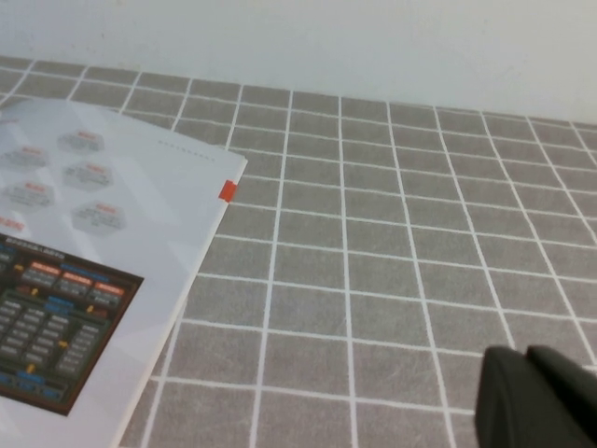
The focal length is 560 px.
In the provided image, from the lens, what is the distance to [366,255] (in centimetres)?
36.9

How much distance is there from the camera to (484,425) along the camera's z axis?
0.11 m

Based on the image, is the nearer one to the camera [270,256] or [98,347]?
[98,347]

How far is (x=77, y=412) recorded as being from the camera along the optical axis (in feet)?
0.83

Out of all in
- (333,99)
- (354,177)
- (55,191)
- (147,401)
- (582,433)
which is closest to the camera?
(582,433)

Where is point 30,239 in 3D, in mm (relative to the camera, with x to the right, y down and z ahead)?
(-156, 2, 334)

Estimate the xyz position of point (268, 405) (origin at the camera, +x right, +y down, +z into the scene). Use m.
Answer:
(-0.014, 0.081, 0.272)

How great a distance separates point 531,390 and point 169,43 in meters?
0.48

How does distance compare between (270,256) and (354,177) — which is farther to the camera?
(354,177)

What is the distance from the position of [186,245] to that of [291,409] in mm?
128

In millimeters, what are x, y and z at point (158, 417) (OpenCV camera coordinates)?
(-63, 82, 258)

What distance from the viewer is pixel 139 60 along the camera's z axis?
0.51 metres

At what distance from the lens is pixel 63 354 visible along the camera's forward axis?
0.897 ft

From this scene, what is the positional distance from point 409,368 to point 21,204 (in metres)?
0.26

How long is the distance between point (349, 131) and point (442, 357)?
0.24m

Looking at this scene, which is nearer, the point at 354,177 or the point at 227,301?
the point at 227,301

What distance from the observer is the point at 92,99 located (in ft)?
1.56

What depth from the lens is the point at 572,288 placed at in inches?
14.67

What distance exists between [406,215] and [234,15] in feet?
0.76

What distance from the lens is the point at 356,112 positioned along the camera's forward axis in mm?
524

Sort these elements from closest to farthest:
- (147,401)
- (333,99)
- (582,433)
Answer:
(582,433), (147,401), (333,99)

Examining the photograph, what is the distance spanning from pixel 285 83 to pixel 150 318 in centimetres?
30.2

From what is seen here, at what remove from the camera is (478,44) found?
0.51m
